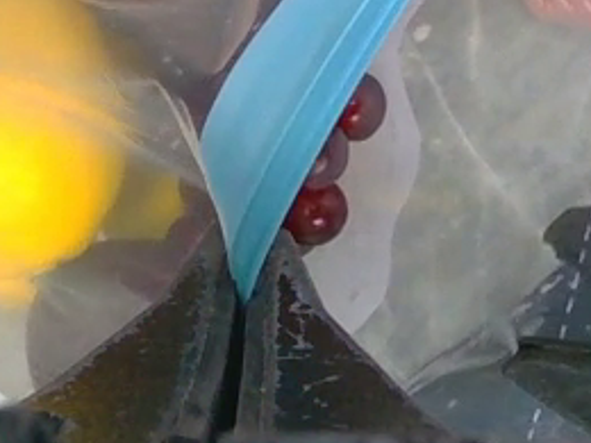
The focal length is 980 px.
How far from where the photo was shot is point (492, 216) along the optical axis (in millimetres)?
433

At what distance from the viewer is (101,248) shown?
0.249 meters

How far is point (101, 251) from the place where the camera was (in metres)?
0.248

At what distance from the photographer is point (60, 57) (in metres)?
0.239

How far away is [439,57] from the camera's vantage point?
1.317 feet

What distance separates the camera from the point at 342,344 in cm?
9.9

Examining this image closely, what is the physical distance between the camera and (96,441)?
75mm

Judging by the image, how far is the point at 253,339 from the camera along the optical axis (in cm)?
10.0
